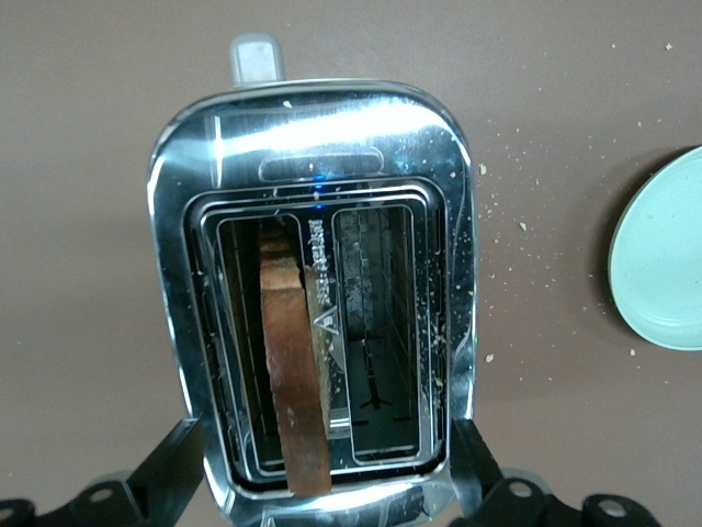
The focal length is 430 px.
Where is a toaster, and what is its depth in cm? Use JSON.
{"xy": [354, 169], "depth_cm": 18.5}
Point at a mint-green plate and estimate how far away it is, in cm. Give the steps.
Location: (656, 246)
Edges: (655, 176), (655, 343)
Size in pixels = 343 - 176 = 167 px
True size ≈ 16.2 cm
Distance from the camera = focal length · true size / size in pixels = 430 · 16.2 / 167 = 41.7 cm
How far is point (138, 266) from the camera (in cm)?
37.7
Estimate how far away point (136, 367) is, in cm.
40.3
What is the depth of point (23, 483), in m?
0.430
